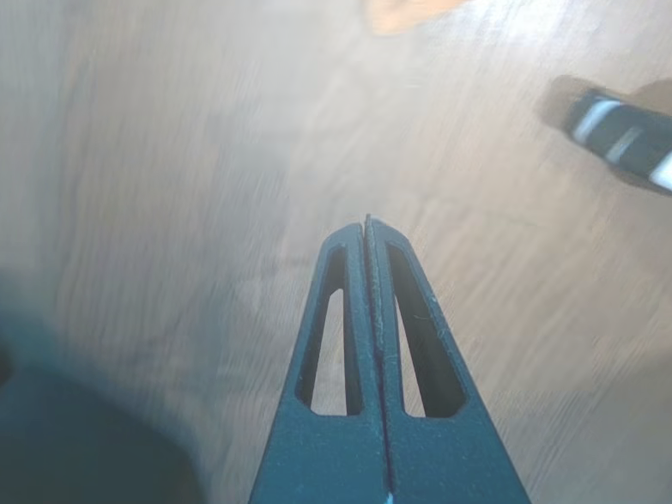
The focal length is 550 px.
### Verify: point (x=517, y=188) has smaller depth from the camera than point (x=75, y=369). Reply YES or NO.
YES.

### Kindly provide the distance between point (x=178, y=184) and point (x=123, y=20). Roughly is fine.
About 5 inches.

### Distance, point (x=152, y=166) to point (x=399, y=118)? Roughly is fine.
About 7 inches.

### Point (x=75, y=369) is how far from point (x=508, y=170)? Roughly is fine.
About 17 inches.

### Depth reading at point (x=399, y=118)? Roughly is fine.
About 15 inches.

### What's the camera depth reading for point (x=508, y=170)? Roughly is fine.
About 16 inches.

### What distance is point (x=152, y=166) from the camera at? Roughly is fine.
About 17 inches.

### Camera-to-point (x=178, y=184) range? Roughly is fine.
About 17 inches.

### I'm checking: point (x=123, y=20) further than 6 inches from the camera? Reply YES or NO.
YES.

